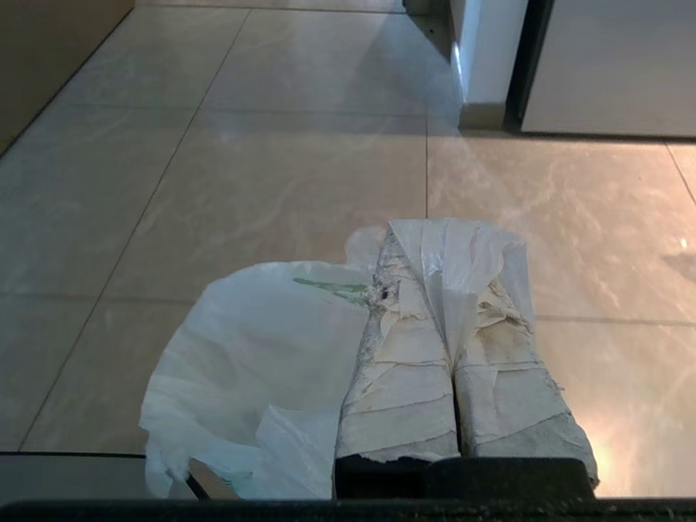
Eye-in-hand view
depth order the surface at column 204, row 276 vs the surface at column 377, row 38 - farther: surface at column 377, row 38
the surface at column 381, row 199 distance from lens (centimeters): 105.7
camera range to the surface at column 292, row 246 (centimeters): 98.2
spatial distance the surface at column 204, row 276 to the surface at column 292, row 246 (centimeters): 17.9
which farther the surface at column 43, row 298 vs the surface at column 304, row 176: surface at column 304, row 176
the surface at column 425, row 195 observed depth (centimeters): 105.8
